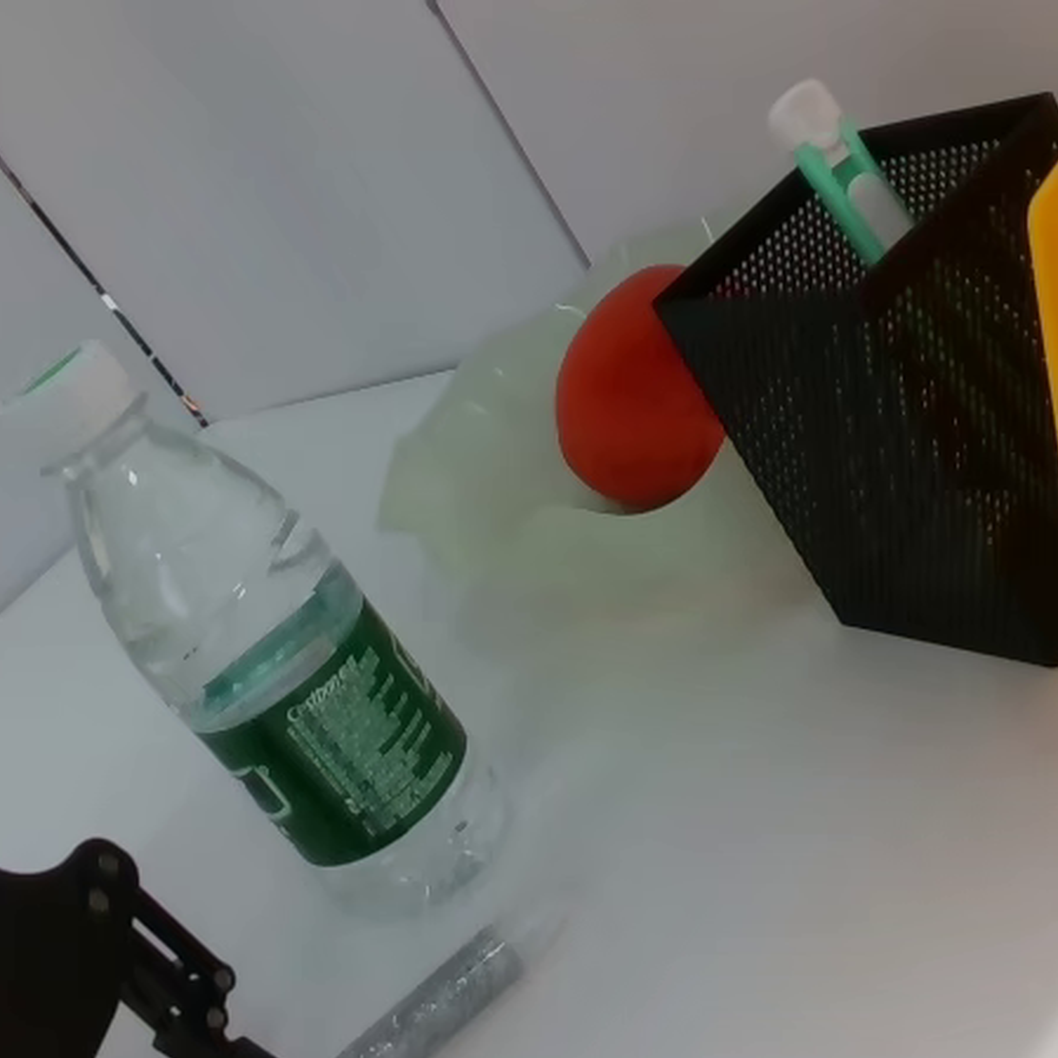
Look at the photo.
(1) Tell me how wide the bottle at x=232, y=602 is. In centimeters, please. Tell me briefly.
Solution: Just about 6 cm.
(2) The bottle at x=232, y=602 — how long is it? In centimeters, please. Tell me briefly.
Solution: My estimate is 18 cm.
